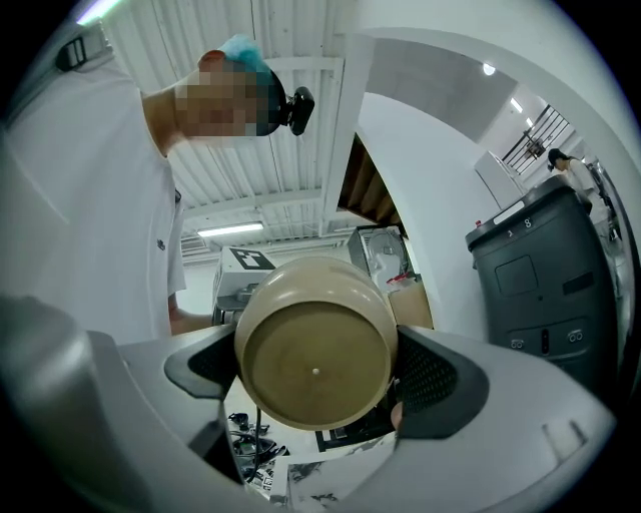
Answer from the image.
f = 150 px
> Which one's nearer, the point at 395,242 or the point at 234,215?
The point at 395,242.
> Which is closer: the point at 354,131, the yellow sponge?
I can't tell, because I don't see any yellow sponge.
> Locate the bowl and estimate the distance from the camera (meters).
314,343, 0.07 meters
